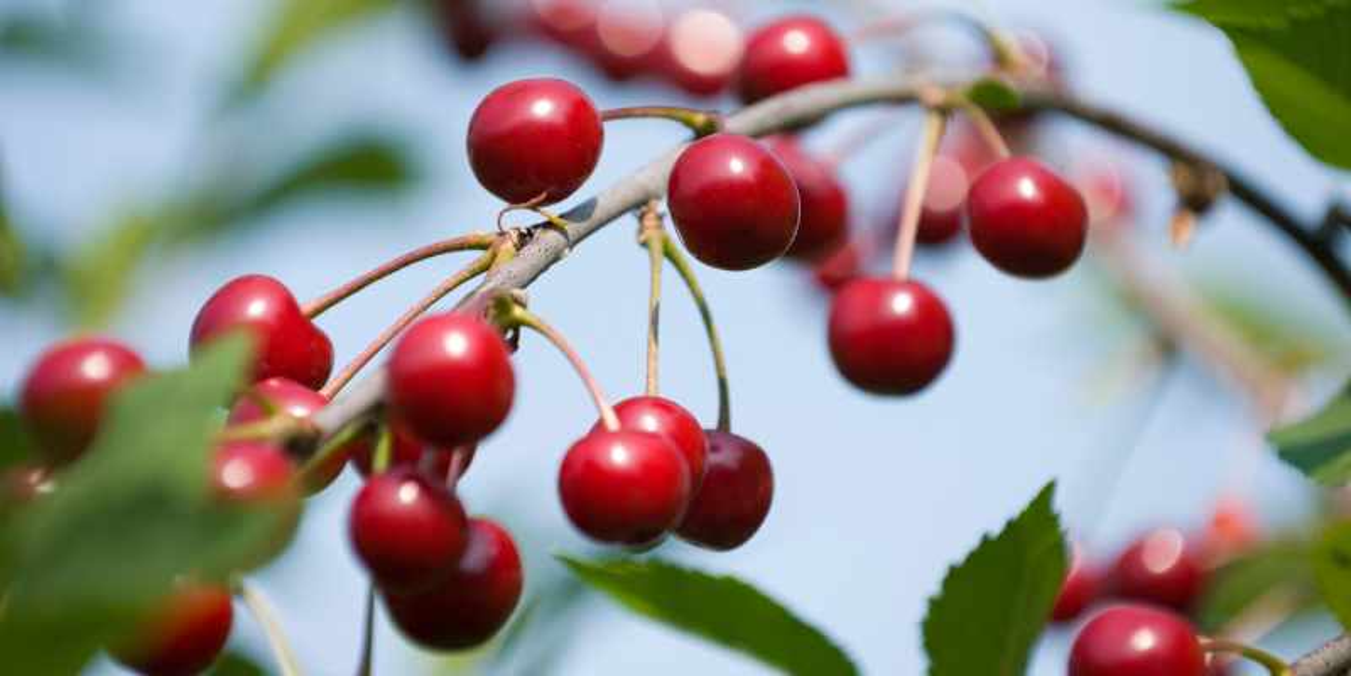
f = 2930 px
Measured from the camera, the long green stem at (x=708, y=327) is 0.47 m away.
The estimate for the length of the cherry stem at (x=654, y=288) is 0.03 m.
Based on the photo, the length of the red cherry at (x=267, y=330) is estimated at 0.02 m.
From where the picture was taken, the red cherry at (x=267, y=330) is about 0.41 m away.
